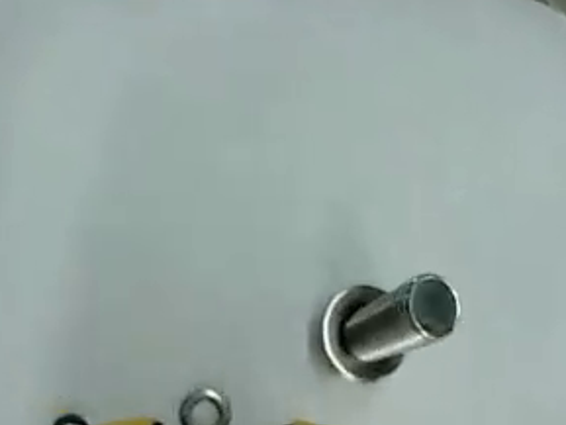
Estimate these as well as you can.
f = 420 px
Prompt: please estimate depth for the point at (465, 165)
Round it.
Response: 21 centimeters

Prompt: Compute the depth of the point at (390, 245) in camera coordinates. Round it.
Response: 18 centimeters

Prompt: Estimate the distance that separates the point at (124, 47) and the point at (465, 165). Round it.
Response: 20 centimeters

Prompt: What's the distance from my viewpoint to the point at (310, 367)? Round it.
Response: 15 centimeters

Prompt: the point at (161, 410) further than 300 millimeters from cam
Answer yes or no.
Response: No

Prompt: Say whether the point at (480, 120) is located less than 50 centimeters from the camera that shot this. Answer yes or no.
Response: Yes

